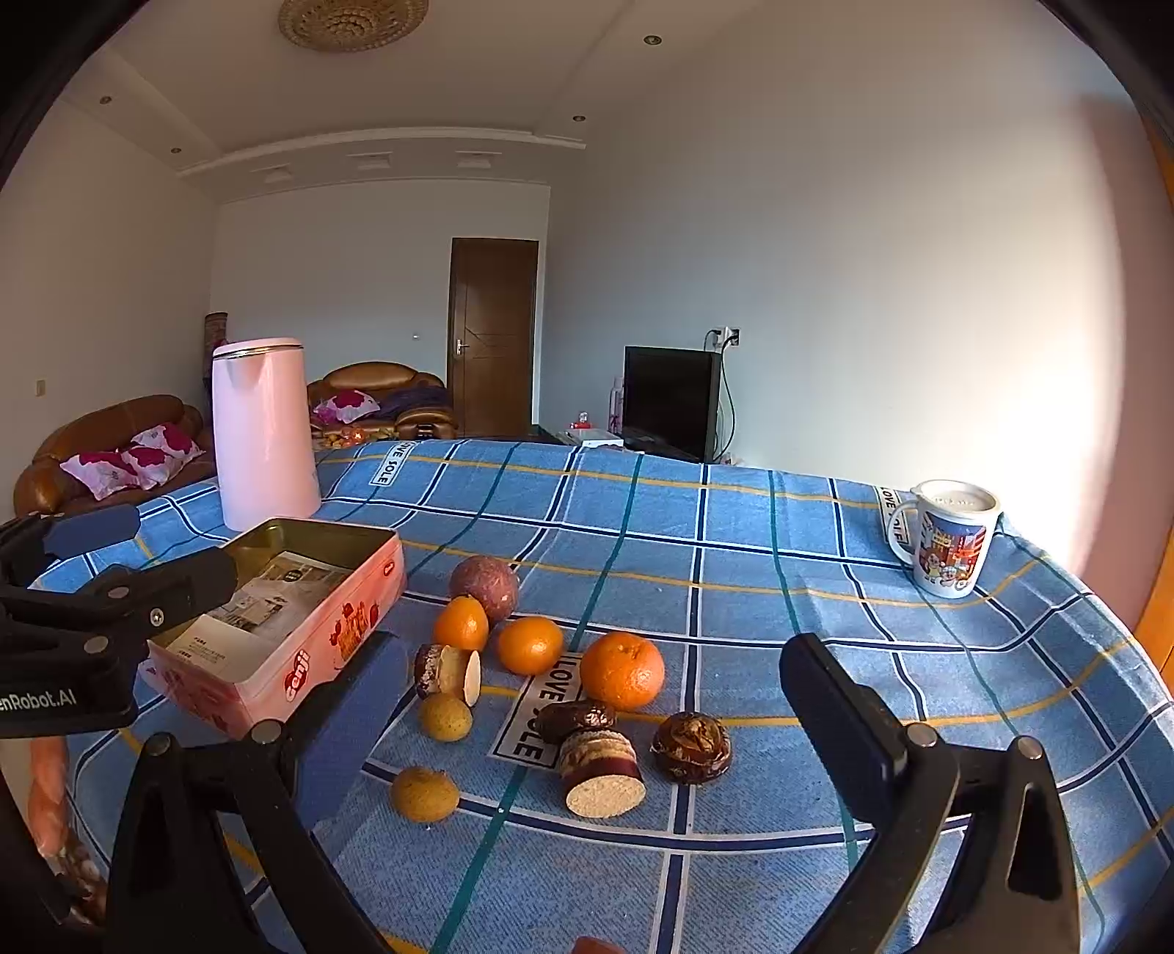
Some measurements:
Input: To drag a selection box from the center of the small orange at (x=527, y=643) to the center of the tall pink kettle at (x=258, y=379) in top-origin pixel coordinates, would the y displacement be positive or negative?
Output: negative
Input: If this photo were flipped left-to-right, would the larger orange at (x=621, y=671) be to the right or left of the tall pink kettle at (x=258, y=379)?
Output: left
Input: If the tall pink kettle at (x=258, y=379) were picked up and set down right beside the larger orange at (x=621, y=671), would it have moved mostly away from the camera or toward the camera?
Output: toward the camera
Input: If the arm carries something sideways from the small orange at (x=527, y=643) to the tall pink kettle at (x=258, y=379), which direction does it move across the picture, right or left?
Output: left
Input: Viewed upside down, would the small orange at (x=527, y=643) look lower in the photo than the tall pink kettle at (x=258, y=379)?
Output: no
